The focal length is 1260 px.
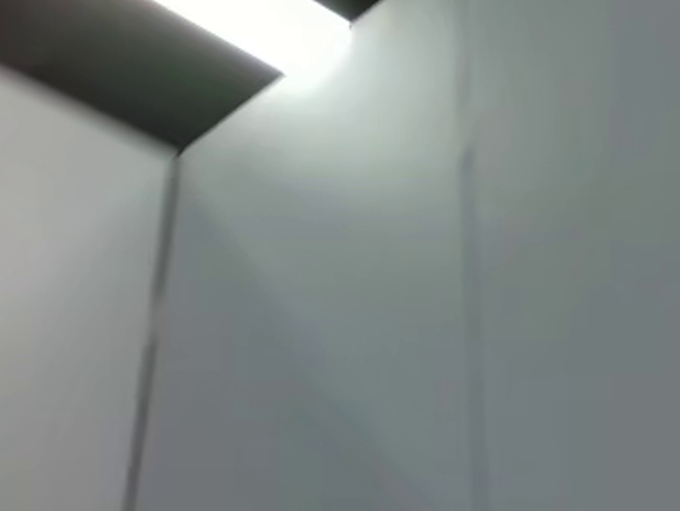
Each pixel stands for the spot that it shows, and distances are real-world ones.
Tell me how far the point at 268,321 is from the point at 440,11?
280 mm

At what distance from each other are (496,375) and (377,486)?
11.7 cm

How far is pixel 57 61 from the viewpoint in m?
2.828

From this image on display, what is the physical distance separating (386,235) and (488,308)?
143 mm

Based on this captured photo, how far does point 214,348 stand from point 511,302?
0.344 metres

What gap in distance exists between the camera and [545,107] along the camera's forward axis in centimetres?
83.4

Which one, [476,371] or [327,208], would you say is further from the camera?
[327,208]

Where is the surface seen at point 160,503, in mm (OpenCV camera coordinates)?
(-141, 196, 1021)

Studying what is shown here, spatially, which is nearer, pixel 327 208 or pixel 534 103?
pixel 534 103

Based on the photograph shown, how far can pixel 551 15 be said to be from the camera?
862 mm

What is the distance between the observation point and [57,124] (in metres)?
1.165

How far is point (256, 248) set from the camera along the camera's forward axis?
107.8 cm

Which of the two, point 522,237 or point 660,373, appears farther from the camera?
point 522,237

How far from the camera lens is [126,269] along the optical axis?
1.139 meters

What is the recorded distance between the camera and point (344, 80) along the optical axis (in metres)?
1.064

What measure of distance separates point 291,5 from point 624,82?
128.4 cm

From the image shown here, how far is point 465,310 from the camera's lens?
830 mm

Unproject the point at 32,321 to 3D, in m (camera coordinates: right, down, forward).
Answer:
(-0.248, 0.053, 1.054)

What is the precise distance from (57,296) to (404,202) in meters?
0.329

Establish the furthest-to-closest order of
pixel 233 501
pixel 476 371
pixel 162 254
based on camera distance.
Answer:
pixel 162 254
pixel 233 501
pixel 476 371

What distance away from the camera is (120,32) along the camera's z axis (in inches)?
107.13

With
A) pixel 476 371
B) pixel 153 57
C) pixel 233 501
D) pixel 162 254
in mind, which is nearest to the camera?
pixel 476 371

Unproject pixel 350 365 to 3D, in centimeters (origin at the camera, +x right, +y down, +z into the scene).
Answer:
(0.8, 7.9, 91.1)
